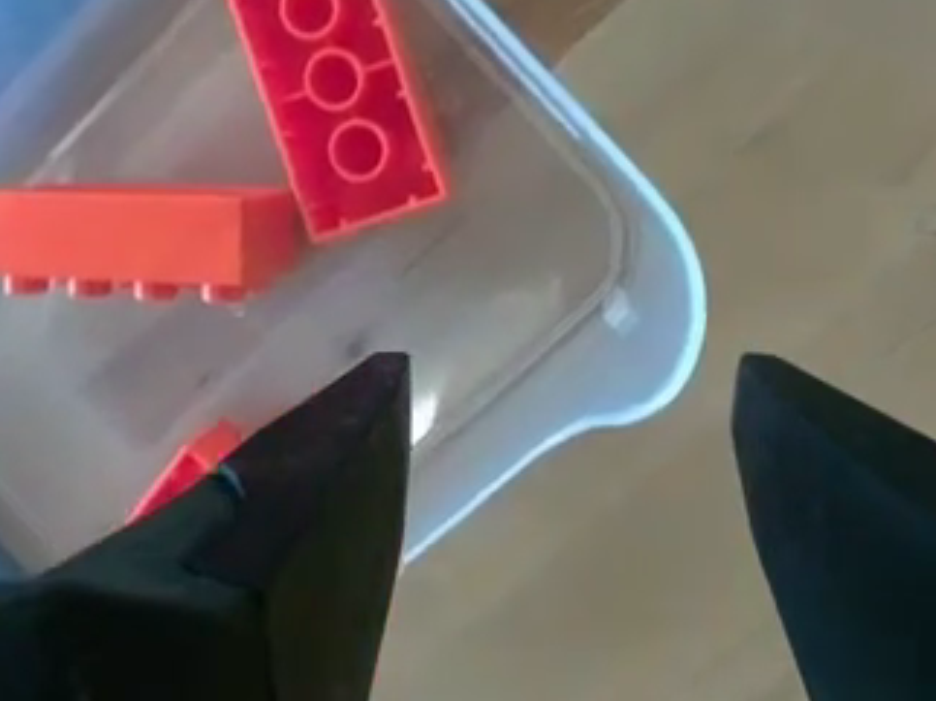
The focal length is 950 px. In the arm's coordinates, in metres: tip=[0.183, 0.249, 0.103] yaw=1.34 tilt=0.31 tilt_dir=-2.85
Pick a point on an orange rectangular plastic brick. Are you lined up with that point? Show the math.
Orange rectangular plastic brick: pixel (158, 242)
Where the gripper would land: (625, 280)
Gap right in the image ~ -0.098 m
Gap up in the image ~ 0.011 m
Image right, in the arm's axes = (cos(yaw), sin(yaw)) = (cos(1.34), sin(1.34)) = (0.229, 0.973)
Image up, in the arm's axes = (-sin(yaw), cos(yaw)) = (-0.973, 0.229)
Move = gap right * image right + gap up * image up = -0.098 * (0.229, 0.973) + 0.011 * (-0.973, 0.229) = (-0.033, -0.093) m
Target = tip + move = (0.183, 0.249) + (-0.033, -0.093) = (0.150, 0.156) m
Length of the move = sqrt((-0.033)**2 + (-0.093)**2) = 0.099 m
Lined up (within 0.02 m)? 0.099 >= 0.02, so no
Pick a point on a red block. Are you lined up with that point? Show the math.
Red block: pixel (338, 85)
Where the gripper would land: (625, 280)
Gap right in the image ~ -0.062 m
Gap up in the image ~ 0.045 m
Image right, in the arm's axes = (cos(yaw), sin(yaw)) = (cos(1.34), sin(1.34)) = (0.229, 0.973)
Image up, in the arm's axes = (-sin(yaw), cos(yaw)) = (-0.973, 0.229)
Move = gap right * image right + gap up * image up = -0.062 * (0.229, 0.973) + 0.045 * (-0.973, 0.229) = (-0.058, -0.050) m
Target = tip + move = (0.183, 0.249) + (-0.058, -0.050) = (0.125, 0.199) m
Length of the move = sqrt((-0.058)**2 + (-0.050)**2) = 0.077 m
Lined up (within 0.02 m)? 0.077 >= 0.02, so no
